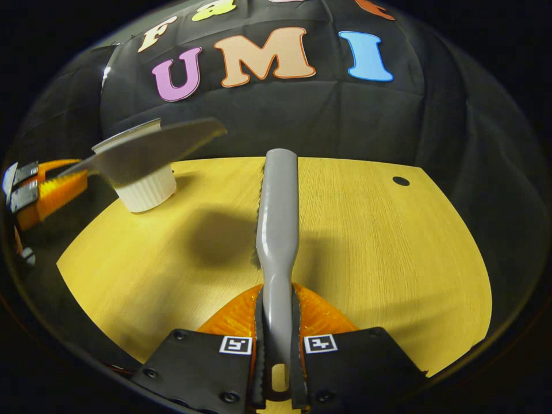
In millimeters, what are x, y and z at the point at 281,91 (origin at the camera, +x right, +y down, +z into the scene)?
(21, -430, 514)

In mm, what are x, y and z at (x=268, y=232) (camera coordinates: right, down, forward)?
(-5, 19, 126)

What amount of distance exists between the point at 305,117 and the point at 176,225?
1.713ft

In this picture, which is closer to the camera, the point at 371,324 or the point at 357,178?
the point at 371,324

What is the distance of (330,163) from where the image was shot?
0.56m

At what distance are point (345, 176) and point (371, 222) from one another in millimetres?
211

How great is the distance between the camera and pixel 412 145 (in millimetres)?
503

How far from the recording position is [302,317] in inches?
3.44

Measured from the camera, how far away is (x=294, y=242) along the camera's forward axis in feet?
0.41

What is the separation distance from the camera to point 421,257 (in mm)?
223

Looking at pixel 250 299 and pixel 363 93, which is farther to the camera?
pixel 363 93

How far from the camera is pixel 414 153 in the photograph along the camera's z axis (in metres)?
0.52

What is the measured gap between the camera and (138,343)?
0.13m

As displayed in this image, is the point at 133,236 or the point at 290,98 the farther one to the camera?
the point at 290,98

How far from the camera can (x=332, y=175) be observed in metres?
0.48

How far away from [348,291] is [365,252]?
7.9cm

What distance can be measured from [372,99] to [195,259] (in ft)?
2.20

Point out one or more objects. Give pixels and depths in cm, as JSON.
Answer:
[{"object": "broom", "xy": [276, 218], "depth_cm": 13.2}]
